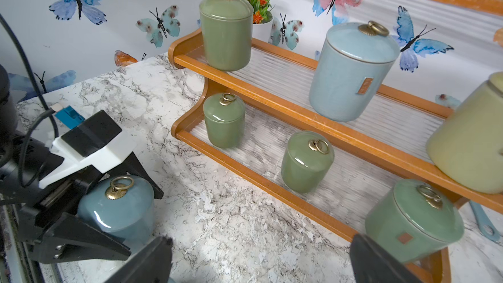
[request] the blue canister at (360, 52) relative to the jaws, all three axes please
[reply] Right: 4.1 inches; up: 3.0 inches; forward: 5.9 inches.
